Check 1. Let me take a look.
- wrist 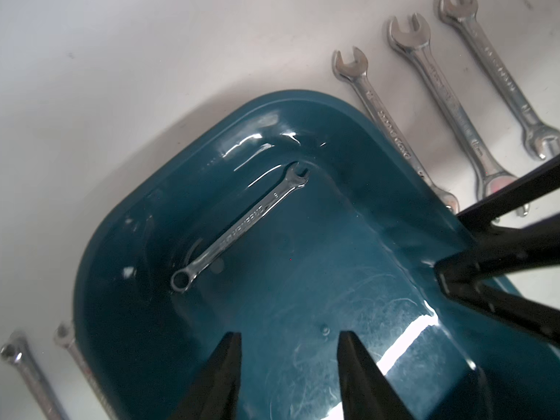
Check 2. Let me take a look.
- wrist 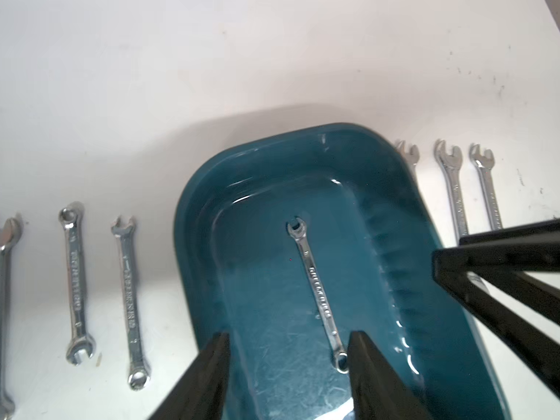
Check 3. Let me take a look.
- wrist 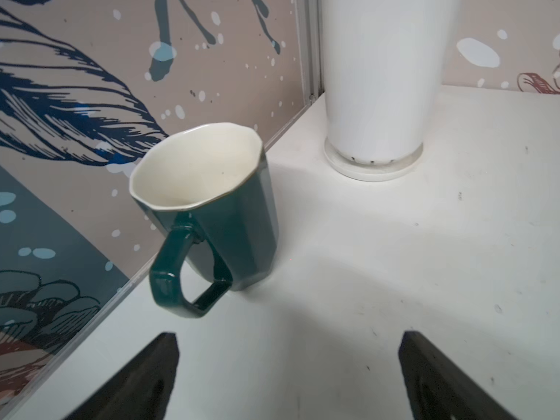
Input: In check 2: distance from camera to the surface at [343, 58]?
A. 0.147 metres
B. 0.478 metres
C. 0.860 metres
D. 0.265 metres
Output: D
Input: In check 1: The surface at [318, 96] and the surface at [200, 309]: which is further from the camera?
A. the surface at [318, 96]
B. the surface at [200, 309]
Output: B
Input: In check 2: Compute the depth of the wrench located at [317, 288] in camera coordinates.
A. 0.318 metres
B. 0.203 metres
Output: B
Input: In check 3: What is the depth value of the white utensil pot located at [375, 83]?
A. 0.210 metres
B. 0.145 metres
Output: A
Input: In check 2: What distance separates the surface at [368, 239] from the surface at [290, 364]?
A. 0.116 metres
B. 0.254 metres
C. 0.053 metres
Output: A
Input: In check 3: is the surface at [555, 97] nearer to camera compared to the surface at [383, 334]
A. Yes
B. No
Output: B
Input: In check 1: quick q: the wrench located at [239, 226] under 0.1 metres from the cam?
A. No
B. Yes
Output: A
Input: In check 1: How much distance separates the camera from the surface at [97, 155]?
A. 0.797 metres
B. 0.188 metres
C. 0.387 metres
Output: B
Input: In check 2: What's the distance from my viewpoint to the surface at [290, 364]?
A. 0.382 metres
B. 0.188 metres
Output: B
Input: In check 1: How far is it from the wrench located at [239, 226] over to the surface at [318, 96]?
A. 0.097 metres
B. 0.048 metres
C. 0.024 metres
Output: A
